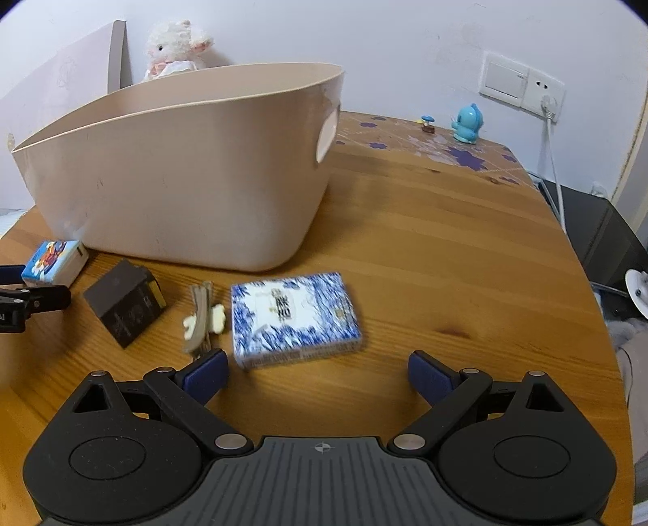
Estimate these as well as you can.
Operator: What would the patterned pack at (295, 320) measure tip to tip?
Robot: Probably 2.5 in.
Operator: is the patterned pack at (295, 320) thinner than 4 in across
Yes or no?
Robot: Yes.
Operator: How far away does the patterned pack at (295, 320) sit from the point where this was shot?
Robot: Approximately 5.9 in.
